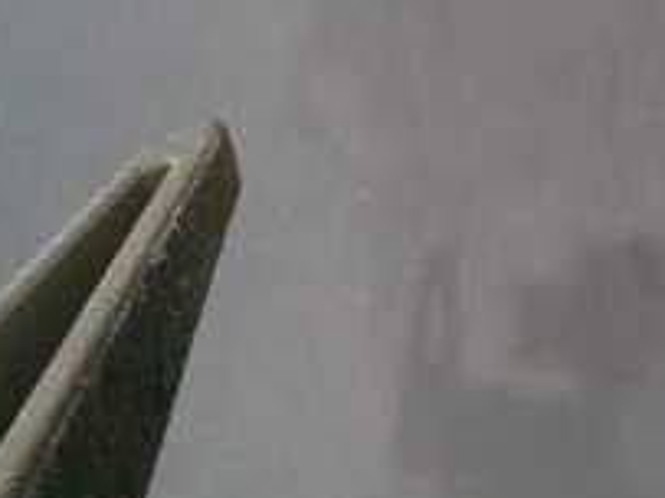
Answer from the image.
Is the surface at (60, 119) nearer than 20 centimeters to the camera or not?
No.
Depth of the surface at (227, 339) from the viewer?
The surface at (227, 339) lies at roughly 31.1 centimeters from the camera.
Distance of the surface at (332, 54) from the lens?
Along the camera's viewing axis, the surface at (332, 54) is 30.1 centimeters out.
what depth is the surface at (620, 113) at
The distance from the camera to the surface at (620, 113) comes out to 28.0 centimeters.
